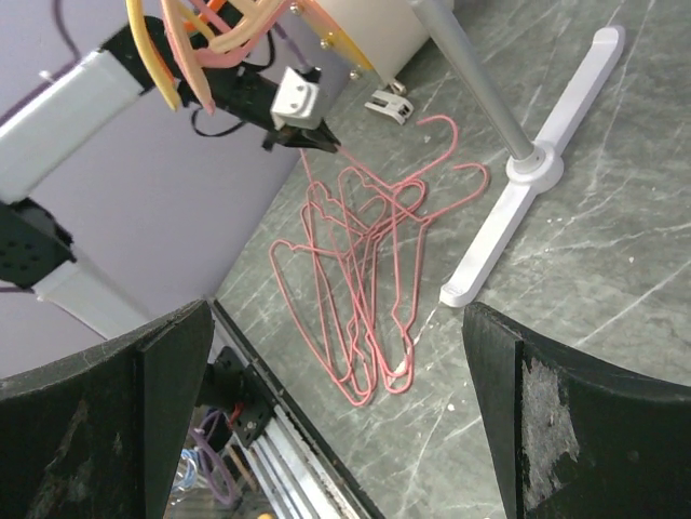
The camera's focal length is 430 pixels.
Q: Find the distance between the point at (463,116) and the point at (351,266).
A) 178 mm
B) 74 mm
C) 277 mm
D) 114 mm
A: C) 277 mm
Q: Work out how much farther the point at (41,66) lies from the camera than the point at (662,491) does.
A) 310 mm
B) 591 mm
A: B) 591 mm
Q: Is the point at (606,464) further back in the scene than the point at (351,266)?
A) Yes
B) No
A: B) No
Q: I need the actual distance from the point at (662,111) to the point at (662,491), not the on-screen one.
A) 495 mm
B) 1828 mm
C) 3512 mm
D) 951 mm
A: A) 495 mm
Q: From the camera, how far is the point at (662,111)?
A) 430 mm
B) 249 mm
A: A) 430 mm
